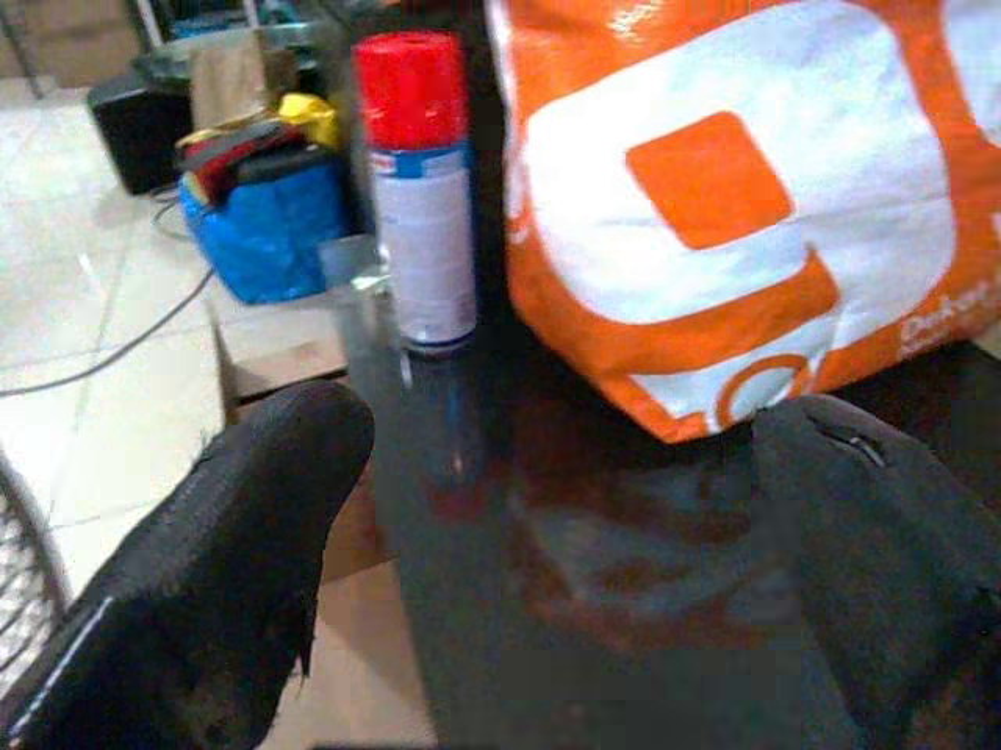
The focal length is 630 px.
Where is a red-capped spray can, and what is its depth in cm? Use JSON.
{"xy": [412, 78], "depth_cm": 33.5}
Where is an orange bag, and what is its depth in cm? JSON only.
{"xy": [756, 186], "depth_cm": 28.1}
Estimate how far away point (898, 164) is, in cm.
28.8
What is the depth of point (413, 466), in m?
0.38
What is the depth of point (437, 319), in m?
0.43
